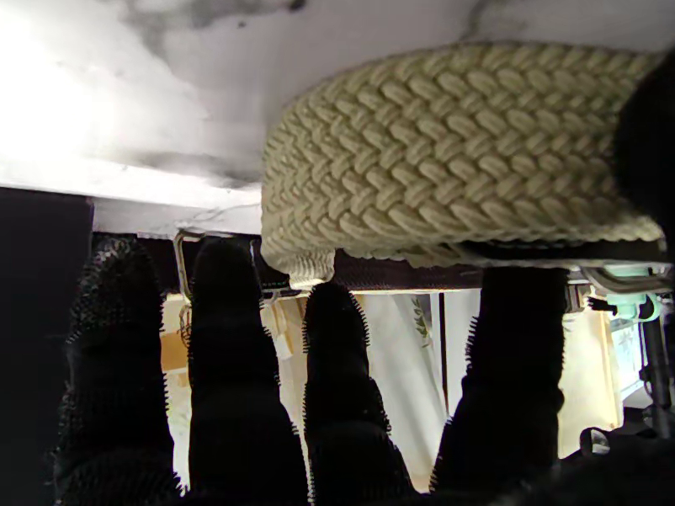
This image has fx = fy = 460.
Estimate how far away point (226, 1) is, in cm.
6.4
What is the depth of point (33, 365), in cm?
14.3
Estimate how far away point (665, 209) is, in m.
0.065
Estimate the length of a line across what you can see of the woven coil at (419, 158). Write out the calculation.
Actual span ≈ 6.4 cm
Edges: (263, 178), (611, 135)
Apparent span = √((611 − 263)² + (178 − 135)²) = 351 px
